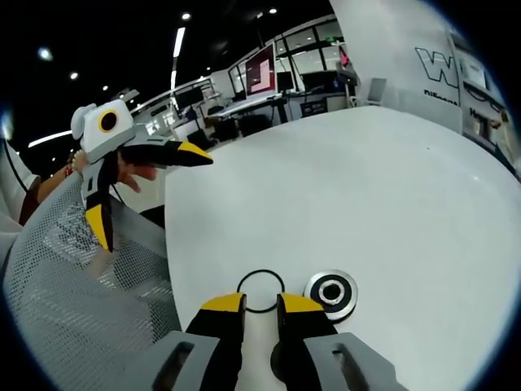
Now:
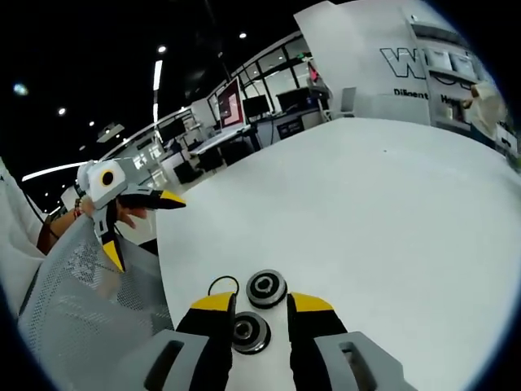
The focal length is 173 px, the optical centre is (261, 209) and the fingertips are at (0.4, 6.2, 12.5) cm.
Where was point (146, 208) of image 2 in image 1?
[156, 165]
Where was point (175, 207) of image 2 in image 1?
[195, 164]
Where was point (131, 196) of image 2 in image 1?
[138, 148]
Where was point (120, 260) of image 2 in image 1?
[107, 231]
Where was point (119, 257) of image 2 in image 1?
[105, 227]
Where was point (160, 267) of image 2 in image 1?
[166, 244]
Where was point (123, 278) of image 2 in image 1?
[117, 257]
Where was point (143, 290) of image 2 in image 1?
[142, 272]
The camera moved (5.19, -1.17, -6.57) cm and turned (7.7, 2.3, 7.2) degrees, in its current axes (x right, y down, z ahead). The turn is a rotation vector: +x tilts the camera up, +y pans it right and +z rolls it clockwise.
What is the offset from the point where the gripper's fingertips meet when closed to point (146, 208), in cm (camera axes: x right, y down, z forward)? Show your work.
In image 1: (156, 165)
Lens distortion: too large to triangulate
Depth by eye ≈ 26.5 cm
Right of the camera ≈ -21.2 cm
Down from the camera ≈ -0.3 cm
From the fingertips = (right, down, depth) − fingertips = (-21.2, -0.3, 26.5) − (0.4, 6.2, 12.5) = (-21.6, -6.5, 14.0) cm
Between the fingers? no
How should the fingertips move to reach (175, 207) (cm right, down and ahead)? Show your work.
In image 1: (195, 164)
Lens distortion: too large to triangulate
Depth by eye ≈ 26.4 cm
Right of the camera ≈ -14.5 cm
Down from the camera ≈ -0.4 cm
From the fingertips = (right, down, depth) − fingertips = (-14.5, -0.4, 26.4) − (0.4, 6.2, 12.5) = (-14.9, -6.6, 13.9) cm
Between the fingers? no
